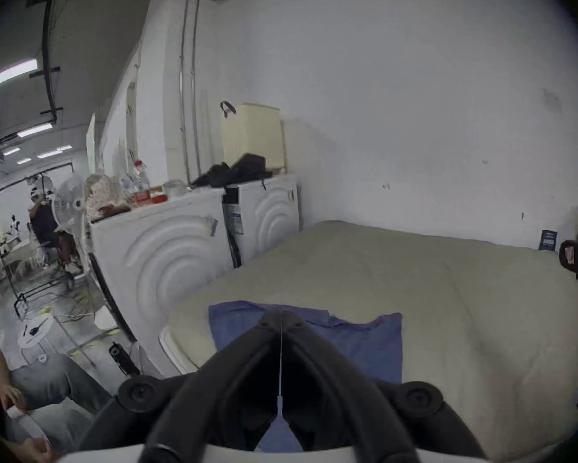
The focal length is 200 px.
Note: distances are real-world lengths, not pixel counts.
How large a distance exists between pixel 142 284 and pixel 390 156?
1.38m

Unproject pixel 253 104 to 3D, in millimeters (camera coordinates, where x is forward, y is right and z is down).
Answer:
(1073, -214, -788)

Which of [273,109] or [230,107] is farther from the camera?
[273,109]

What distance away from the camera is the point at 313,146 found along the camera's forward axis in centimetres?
132.3

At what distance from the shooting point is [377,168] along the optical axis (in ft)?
3.72

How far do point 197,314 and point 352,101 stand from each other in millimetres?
1390

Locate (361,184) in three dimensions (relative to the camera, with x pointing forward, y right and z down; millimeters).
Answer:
(1224, 474, -304)

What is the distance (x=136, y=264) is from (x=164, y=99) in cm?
141.4

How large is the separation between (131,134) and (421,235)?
9.367 ft

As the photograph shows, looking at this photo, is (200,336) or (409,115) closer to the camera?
(200,336)

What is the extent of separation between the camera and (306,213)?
59.93 inches

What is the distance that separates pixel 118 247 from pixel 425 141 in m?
1.51

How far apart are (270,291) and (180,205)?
1.454 ft

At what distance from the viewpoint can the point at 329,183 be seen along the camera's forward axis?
4.419ft

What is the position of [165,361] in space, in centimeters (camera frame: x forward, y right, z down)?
(59.0, -48.9, 52.1)

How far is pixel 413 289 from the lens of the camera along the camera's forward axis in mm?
566

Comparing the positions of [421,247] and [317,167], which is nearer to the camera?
[421,247]

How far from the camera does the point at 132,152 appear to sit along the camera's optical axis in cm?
166.3

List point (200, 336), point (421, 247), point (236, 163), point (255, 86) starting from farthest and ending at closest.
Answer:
1. point (255, 86)
2. point (236, 163)
3. point (421, 247)
4. point (200, 336)

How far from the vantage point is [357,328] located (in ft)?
1.50

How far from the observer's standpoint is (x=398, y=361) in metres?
0.34

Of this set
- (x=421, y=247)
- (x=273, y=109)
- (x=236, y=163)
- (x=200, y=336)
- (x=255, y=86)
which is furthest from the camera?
(x=255, y=86)

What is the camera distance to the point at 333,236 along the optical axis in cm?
108.4
